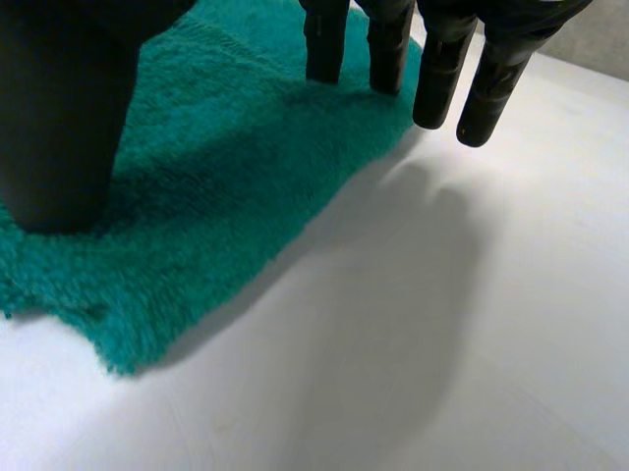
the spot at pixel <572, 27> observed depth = 49 centimeters.
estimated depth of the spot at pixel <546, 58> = 50 centimeters.
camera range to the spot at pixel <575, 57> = 50 centimeters.
